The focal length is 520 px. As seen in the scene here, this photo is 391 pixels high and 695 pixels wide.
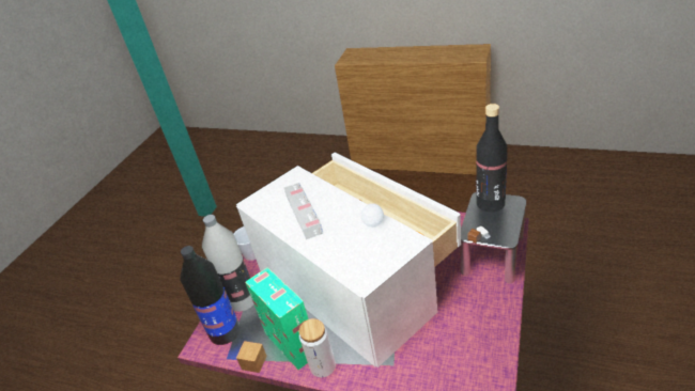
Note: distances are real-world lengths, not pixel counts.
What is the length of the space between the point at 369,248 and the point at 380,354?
0.26 m

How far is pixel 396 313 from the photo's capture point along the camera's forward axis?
1224mm

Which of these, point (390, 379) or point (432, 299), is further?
point (432, 299)

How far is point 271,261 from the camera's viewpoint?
1451 mm

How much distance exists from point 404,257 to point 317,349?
0.949 ft

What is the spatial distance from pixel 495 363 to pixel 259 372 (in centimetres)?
56.7

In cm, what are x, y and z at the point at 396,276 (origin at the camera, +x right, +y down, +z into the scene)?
(10.6, 17.9, 116.2)

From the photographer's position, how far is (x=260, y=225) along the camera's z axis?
4.470ft

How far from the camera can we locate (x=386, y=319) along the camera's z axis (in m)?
1.21

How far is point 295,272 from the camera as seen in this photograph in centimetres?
134.6

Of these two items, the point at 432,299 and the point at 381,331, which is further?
the point at 432,299

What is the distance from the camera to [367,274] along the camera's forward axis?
116.0cm

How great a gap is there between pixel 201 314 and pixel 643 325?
194.9 centimetres

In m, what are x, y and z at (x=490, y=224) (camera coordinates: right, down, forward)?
(0.373, 0.079, 1.392)

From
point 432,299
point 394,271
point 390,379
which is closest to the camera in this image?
point 394,271

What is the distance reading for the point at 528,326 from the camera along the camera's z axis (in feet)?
7.87

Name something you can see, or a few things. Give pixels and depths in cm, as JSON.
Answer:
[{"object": "bottle", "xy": [227, 263], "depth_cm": 135.0}, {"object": "cube", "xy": [251, 357], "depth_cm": 127.6}, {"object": "ball", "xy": [372, 215], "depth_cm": 123.9}, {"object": "jar", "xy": [317, 347], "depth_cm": 118.6}]

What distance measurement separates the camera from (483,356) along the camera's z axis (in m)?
1.25
